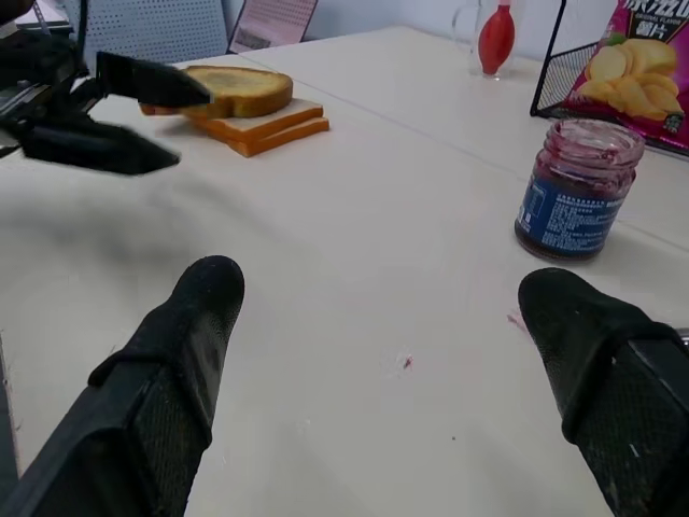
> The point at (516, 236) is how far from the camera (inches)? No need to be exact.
12 inches
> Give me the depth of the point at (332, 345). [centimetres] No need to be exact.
22 centimetres
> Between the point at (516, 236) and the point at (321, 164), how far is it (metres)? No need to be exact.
0.19 metres
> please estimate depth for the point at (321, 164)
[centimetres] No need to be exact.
40 centimetres
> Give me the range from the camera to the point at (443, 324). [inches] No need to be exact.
9 inches
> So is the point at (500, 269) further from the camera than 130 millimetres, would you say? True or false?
true
